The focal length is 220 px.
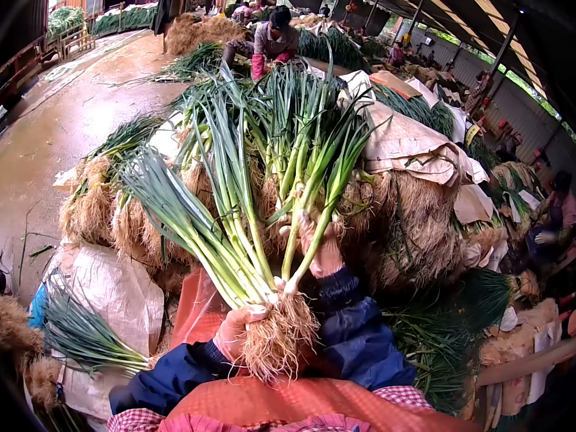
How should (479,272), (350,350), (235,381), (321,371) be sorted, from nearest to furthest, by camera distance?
1. (235,381)
2. (350,350)
3. (321,371)
4. (479,272)

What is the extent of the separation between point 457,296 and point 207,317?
51.22 inches

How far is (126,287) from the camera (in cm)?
65.1

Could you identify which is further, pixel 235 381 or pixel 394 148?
pixel 394 148

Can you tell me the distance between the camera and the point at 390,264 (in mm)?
556

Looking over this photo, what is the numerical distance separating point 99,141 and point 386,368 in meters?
1.69

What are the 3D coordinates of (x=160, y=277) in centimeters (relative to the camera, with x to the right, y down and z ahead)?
(-48.3, 23.8, 71.6)

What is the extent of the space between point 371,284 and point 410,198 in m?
0.29

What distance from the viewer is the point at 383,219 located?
0.53m

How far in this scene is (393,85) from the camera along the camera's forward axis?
1487 mm

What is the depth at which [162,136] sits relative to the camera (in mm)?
630

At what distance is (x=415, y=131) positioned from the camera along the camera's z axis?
1.760ft

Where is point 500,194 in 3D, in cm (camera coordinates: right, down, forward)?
(263.6, -21.9, 177.9)

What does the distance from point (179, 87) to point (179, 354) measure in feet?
6.66

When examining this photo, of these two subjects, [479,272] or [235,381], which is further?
[479,272]

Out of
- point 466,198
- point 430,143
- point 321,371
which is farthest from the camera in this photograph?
point 466,198

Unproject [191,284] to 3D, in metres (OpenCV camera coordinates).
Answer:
(-0.228, 0.164, 0.471)

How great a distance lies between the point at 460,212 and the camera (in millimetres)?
1265

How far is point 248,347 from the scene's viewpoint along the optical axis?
24.5 cm

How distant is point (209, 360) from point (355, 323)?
0.22 m

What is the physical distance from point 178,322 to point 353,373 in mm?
397

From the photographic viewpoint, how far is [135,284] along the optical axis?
68.1cm
